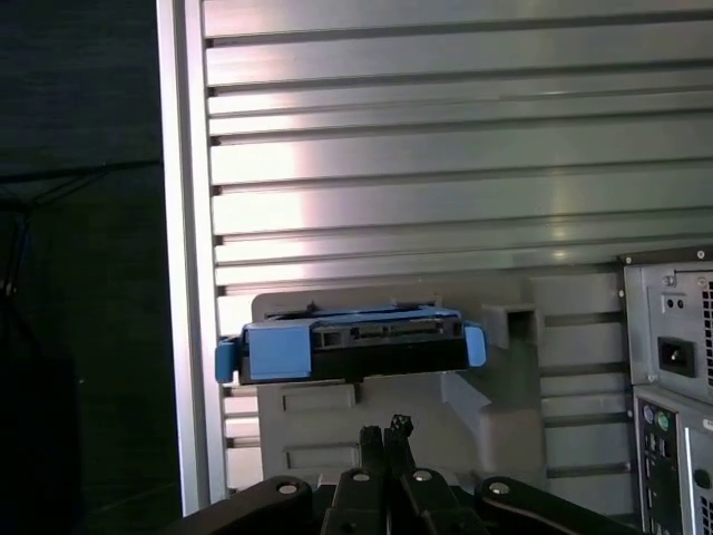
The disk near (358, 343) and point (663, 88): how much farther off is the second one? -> 16 centimetres
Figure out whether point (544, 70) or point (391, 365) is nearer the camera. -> point (391, 365)
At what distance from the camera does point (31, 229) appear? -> 113 centimetres
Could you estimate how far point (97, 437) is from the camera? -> 112 centimetres
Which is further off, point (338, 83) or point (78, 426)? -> point (78, 426)
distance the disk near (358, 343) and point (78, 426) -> 122 centimetres
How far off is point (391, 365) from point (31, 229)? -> 129 centimetres
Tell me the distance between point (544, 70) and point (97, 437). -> 126 centimetres
